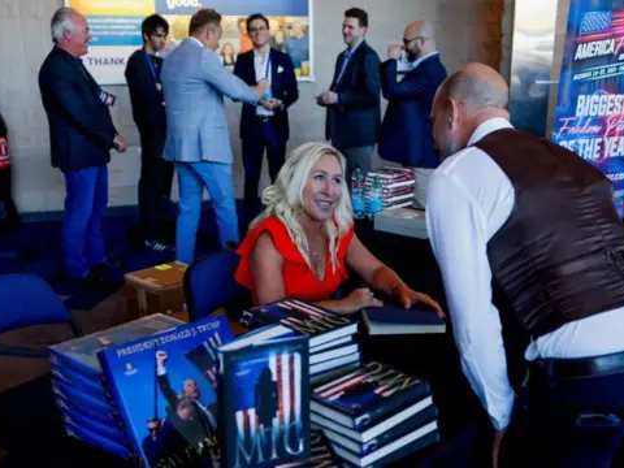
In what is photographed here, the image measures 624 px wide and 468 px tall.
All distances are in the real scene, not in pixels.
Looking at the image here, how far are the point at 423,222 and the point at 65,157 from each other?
7.56 feet

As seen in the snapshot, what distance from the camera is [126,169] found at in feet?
20.2

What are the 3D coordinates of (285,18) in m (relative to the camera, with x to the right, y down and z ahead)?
(-0.24, -1.99, 6.15)

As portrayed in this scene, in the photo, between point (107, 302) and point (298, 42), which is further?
point (298, 42)

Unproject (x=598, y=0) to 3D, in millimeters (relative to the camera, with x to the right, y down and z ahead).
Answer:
(1692, -1378, 3849)

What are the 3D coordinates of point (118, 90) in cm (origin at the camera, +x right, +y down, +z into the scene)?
(-171, -127, 598)

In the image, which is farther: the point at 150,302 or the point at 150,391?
the point at 150,302

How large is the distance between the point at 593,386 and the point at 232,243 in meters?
2.90

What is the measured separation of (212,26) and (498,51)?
3.81m

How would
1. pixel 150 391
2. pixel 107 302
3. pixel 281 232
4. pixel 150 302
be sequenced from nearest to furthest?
pixel 150 391
pixel 281 232
pixel 150 302
pixel 107 302

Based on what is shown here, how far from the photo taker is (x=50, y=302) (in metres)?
2.18

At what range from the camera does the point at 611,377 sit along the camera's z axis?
1.25 meters

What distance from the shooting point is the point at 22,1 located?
5.63m

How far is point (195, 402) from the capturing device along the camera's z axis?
1.15 meters

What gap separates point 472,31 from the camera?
6559mm

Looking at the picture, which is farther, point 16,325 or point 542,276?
point 16,325

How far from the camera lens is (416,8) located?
6.40 m

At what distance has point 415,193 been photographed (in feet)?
10.5

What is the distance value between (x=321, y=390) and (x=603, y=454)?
60 cm

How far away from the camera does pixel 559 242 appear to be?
126cm

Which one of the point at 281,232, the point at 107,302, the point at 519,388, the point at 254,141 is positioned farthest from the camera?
the point at 254,141

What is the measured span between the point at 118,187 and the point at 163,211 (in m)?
0.76

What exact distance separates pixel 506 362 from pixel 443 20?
18.7ft
